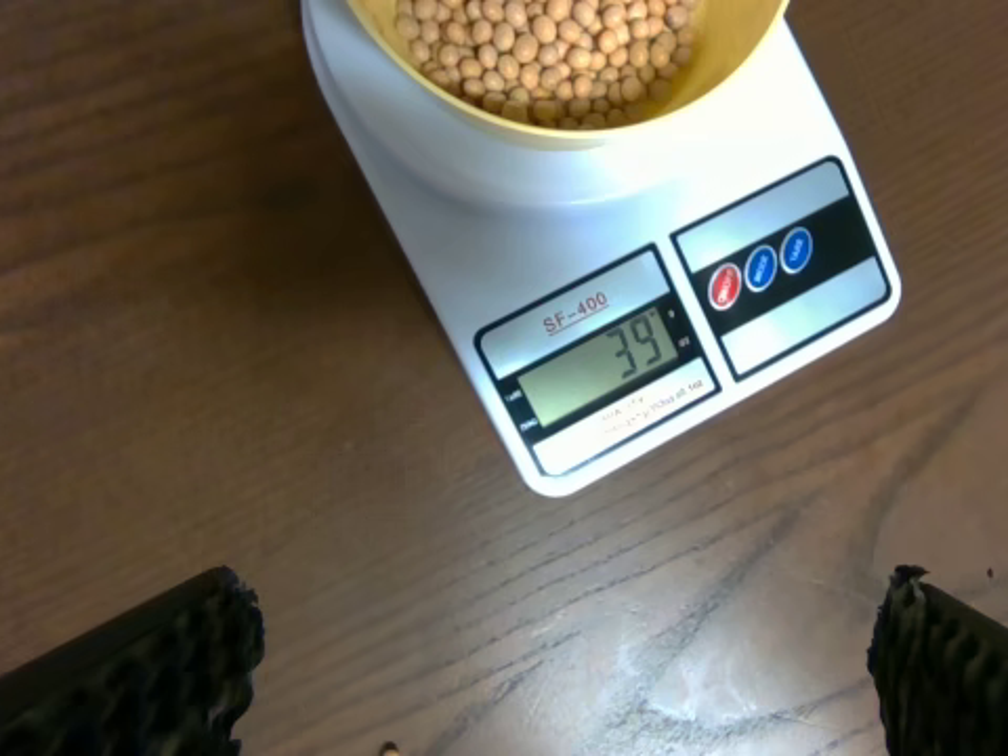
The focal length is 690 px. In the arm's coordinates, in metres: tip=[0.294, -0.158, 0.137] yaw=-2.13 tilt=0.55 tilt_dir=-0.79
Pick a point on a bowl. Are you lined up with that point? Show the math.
Bowl: at (736, 38)
Spot straight below the gripper: (515, 504)
Offset right in the image ≈ 0.052 m
Offset up in the image ≈ 0.130 m
Image right, in the arm's axes = (cos(yaw), sin(yaw)) = (cos(-2.13), sin(-2.13)) = (-0.531, -0.848)
Image up, in the arm's axes = (-sin(yaw), cos(yaw)) = (0.848, -0.531)
Move = offset right · image right + offset up · image up = 0.052 · (-0.531, -0.848) + 0.130 · (0.848, -0.531) = (0.083, -0.113) m
Target = tip + move = (0.294, -0.158) + (0.083, -0.113) = (0.377, -0.271) m
Length of the move = √(0.083² + (-0.113)²) = 0.140 m
Lined up (within 0.02 m)? 0.140 ≥ 0.02, so no
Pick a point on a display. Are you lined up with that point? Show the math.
Display: at (628, 349)
Spot straight below the gripper: (515, 504)
Offset right in the image ≈ 0.035 m
Offset up in the image ≈ 0.053 m
Image right, in the arm's axes = (cos(yaw), sin(yaw)) = (cos(-2.13), sin(-2.13)) = (-0.531, -0.848)
Image up, in the arm's axes = (-sin(yaw), cos(yaw)) = (0.848, -0.531)
Move = offset right · image right + offset up · image up = 0.035 · (-0.531, -0.848) + 0.053 · (0.848, -0.531) = (0.026, -0.058) m
Target = tip + move = (0.294, -0.158) + (0.026, -0.058) = (0.320, -0.216) m
Length of the move = √(0.026² + (-0.058)²) = 0.064 m
Lined up (within 0.02 m)? 0.064 ≥ 0.02, so no
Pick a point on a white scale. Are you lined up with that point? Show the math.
White scale: at (652, 269)
Spot straight below the gripper: (515, 504)
Offset right in the image ≈ 0.042 m
Offset up in the image ≈ 0.080 m
Image right, in the arm's axes = (cos(yaw), sin(yaw)) = (cos(-2.13), sin(-2.13)) = (-0.531, -0.848)
Image up, in the arm's axes = (-sin(yaw), cos(yaw)) = (0.848, -0.531)
Move = offset right · image right + offset up · image up = 0.042 · (-0.531, -0.848) + 0.080 · (0.848, -0.531) = (0.046, -0.078) m
Target = tip + move = (0.294, -0.158) + (0.046, -0.078) = (0.340, -0.236) m
Length of the move = √(0.046² + (-0.078)²) = 0.091 m
Lined up (within 0.02 m)? 0.091 ≥ 0.02, so no
